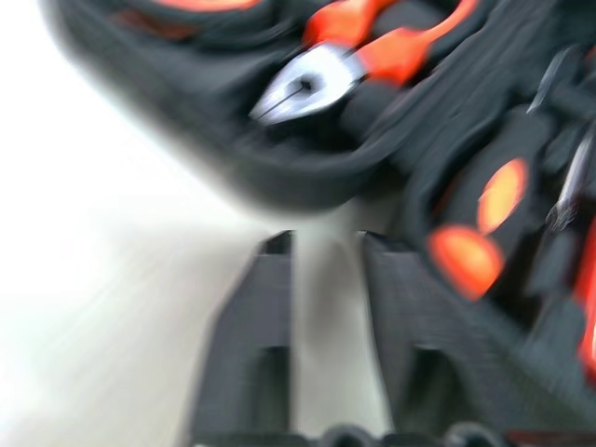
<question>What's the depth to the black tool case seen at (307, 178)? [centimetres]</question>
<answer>9.8 cm</answer>
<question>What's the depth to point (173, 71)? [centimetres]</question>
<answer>10.4 cm</answer>
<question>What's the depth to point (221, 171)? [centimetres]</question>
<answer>11.9 cm</answer>
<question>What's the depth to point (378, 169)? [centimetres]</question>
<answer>10.7 cm</answer>
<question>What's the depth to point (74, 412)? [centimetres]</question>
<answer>8.0 cm</answer>
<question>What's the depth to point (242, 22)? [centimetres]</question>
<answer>11.8 cm</answer>
